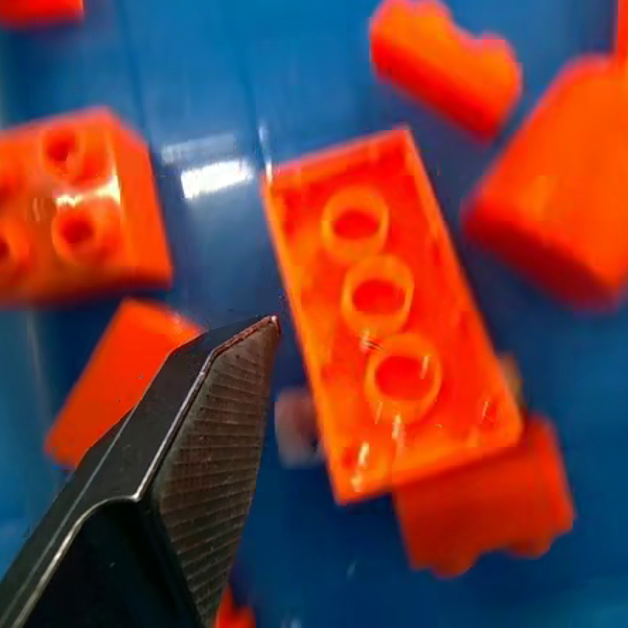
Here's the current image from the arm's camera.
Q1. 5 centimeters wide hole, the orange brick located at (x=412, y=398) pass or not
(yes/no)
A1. Yes

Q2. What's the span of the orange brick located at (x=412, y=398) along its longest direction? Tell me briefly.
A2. It's 6.0 centimeters long.

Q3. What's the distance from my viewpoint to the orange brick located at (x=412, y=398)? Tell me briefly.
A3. It's about 9.4 centimeters away.

